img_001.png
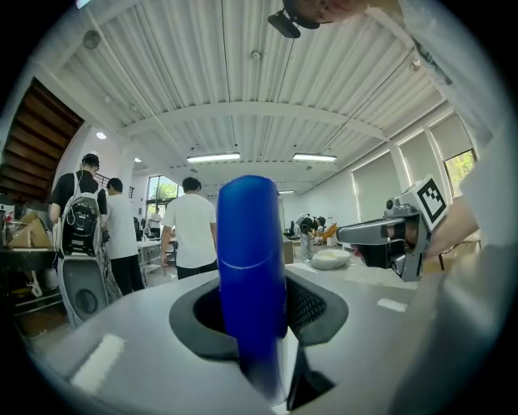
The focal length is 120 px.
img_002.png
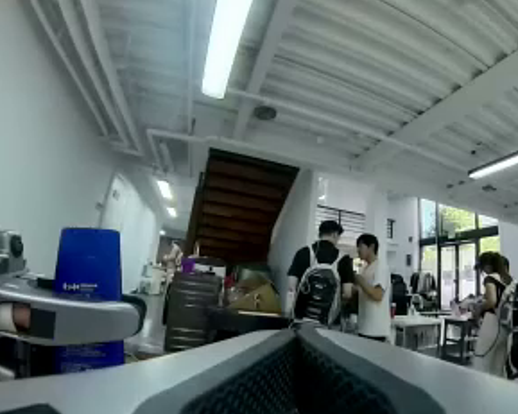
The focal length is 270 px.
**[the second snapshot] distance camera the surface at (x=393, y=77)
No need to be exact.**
about 2.0 m

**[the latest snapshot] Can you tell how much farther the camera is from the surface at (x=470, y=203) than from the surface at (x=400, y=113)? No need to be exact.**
about 1.5 m

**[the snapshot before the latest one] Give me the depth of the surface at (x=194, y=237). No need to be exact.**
about 1.1 m

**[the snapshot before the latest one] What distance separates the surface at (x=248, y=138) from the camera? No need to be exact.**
about 2.4 m

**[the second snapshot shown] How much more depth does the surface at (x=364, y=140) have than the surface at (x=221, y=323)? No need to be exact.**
about 0.8 m

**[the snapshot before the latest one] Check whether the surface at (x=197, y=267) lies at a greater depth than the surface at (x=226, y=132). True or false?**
false

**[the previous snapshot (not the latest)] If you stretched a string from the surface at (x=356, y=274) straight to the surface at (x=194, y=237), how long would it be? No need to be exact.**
about 2.8 m

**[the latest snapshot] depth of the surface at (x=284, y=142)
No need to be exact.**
about 3.2 m

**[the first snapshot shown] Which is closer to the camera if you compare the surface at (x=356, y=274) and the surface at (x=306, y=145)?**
the surface at (x=356, y=274)

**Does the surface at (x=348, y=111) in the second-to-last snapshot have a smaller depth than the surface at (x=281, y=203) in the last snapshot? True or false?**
true

